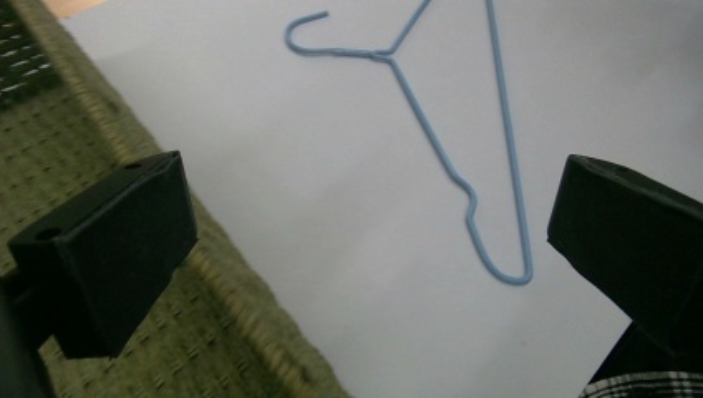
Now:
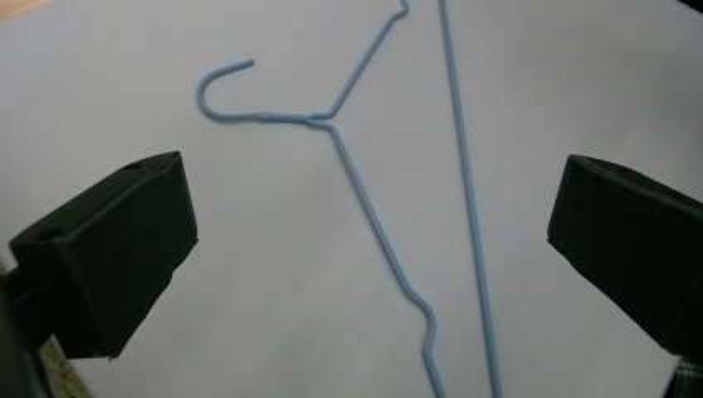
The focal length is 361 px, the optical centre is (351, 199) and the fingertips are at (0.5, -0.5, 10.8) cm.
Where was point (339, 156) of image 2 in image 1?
[398, 82]
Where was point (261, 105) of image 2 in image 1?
[335, 42]
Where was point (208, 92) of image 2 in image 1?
[293, 33]
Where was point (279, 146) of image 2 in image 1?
[350, 73]
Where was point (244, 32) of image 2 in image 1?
out of view
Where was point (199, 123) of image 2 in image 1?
[287, 56]
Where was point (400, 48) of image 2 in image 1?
[449, 3]
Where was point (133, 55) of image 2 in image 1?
[235, 7]
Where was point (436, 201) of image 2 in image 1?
[478, 115]
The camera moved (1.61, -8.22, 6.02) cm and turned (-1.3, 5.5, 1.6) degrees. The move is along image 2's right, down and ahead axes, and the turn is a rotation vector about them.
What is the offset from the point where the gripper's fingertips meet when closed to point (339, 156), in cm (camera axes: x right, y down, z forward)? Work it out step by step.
Match in image 1: (398, 82)
Lens distortion: small
Without the rotation = (398, 82) rotated by (1.3, -5.5, -1.6) degrees = (360, 73)
Shift in y = 73 - 156 = -83 px
Pixels from centre = 73 - 199 = -126 px
Depth = (focal length * move down - pixels from centre * move ahead) / shift = (361 * (-8.22) - (-126) * 6.02) / (-83) = (-2967.42 - (-758.52)) / (-83) = -2208.9 / (-83) = 26.6 cm
Right of the camera = (x - centre x) * depth / focal length = (339 - 351) * 26.6 / 361 = -0.9 cm
Down from the camera = (y - centre y) * depth / focal length = (156 - 199) * 26.6 / 361 = -3.2 cm
From the fingertips = (right, down, depth) - fingertips = (-0.9, -3.2, 26.6) - (0.5, -0.5, 10.8) = (-1.4, -2.7, 15.8) cm
Between the fingers? no
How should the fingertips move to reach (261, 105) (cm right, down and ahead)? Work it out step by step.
Match in image 1: (335, 42)
Lens distortion: small
Without the rotation = (335, 42) rotated by (1.3, -5.5, -1.6) degrees = (295, 32)
Shift in y = 32 - 105 = -73 px
Pixels from centre = 32 - 199 = -167 px
Depth = (focal length * move down - pixels from centre * move ahead) / shift = (361 * (-8.22) - (-167) * 6.02) / (-73) = (-2967.42 - (-1005.34)) / (-73) = -1962.08 / (-73) = 26.9 cm
Right of the camera = (x - centre x) * depth / focal length = (261 - 351) * 26.9 / 361 = -6.7 cm
Down from the camera = (y - centre y) * depth / focal length = (105 - 199) * 26.9 / 361 = -7.0 cm
From the fingertips = (right, down, depth) - fingertips = (-6.7, -7.0, 26.9) - (0.5, -0.5, 10.8) = (-7.2, -6.5, 16.1) cm
Between the fingers? no
